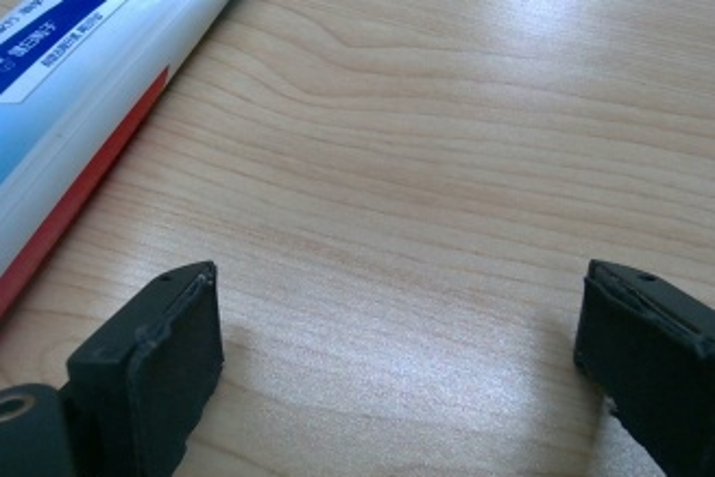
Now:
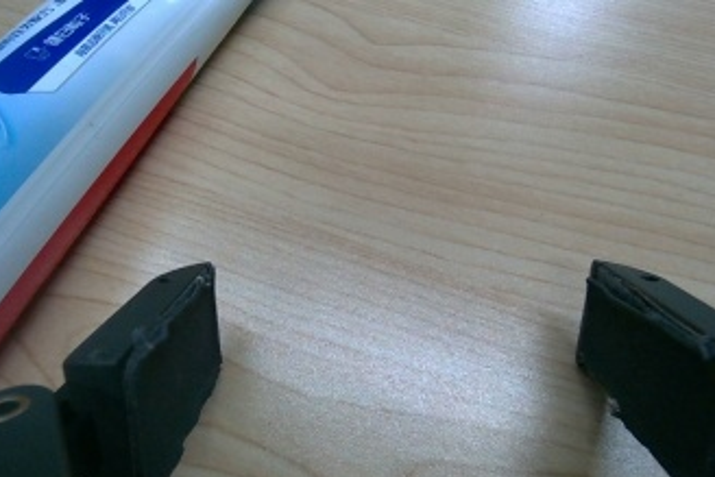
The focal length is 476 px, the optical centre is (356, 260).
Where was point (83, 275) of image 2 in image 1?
[57, 288]
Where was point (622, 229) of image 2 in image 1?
[597, 227]
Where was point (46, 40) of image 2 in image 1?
[11, 50]
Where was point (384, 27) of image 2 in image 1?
[358, 29]
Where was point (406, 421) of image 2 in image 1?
[386, 426]
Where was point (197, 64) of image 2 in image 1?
[169, 71]
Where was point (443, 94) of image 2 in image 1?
[418, 96]
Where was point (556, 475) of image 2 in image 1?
[537, 476]
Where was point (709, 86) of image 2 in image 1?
[680, 81]
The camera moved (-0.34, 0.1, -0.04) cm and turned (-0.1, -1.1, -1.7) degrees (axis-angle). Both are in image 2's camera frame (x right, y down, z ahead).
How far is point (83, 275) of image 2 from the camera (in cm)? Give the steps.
Same point in image 1: (57, 288)
Lens distortion: small
With the camera's turn undone = (57, 288) rotated by (0.1, 1.1, 1.7) degrees = (69, 278)
Shift in x = 69 - 83 = -14 px
Pixels from centre = 69 - 356 = -287 px
Depth = (focal length × move right - pixels from centre × move ahead) / shift = (476 × (-0.34) - (-287) × (-0.04)) / (-14) = (-161.84 - 11.48) / (-14) = -173.32 / (-14) = 12.4 cm
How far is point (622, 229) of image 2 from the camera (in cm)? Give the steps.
Same point in image 1: (597, 227)
Lens distortion: small
With the camera's turn undone = (597, 227) rotated by (0.1, 1.1, 1.7) degrees = (610, 233)
Shift in x = 610 - 622 = -12 px
Pixels from centre = 610 - 356 = 254 px
Depth = (focal length × move right - pixels from centre × move ahead) / shift = (476 × (-0.34) - 254 × (-0.04)) / (-12) = (-161.84 - (-10.16)) / (-12) = -151.68 / (-12) = 12.6 cm
